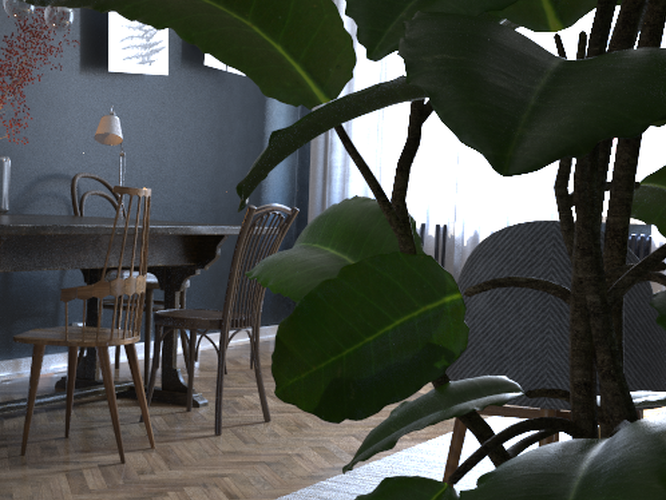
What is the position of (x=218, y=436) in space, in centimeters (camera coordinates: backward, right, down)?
(-412, -40, 65)

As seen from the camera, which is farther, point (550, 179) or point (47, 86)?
point (550, 179)

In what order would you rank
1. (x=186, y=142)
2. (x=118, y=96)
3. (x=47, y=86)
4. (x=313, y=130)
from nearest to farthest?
1. (x=313, y=130)
2. (x=47, y=86)
3. (x=118, y=96)
4. (x=186, y=142)

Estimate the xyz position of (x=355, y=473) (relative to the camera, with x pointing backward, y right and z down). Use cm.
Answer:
(-363, 7, 69)

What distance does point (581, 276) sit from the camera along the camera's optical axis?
716 millimetres

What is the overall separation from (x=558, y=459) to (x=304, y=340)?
23 centimetres

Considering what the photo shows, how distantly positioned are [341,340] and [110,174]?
16.8 ft

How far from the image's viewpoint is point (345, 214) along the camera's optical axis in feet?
3.20

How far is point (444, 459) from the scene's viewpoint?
3.90 metres

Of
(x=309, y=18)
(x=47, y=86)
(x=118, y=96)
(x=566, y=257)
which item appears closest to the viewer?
(x=309, y=18)

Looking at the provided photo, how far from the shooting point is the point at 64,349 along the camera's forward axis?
18.1ft

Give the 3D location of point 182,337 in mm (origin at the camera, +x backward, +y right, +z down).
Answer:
(-5442, -691, 402)

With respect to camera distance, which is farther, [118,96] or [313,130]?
[118,96]

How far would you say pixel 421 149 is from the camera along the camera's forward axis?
675cm

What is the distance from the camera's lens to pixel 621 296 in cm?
67

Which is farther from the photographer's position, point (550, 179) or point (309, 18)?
point (550, 179)

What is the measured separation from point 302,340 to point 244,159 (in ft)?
20.0

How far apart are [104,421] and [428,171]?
9.95 feet

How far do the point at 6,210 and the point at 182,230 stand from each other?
3.05 feet

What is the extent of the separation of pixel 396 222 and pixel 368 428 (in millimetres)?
3632

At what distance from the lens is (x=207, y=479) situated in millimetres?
3482

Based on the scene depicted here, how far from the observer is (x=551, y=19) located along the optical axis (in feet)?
2.60

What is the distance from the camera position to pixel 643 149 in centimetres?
654
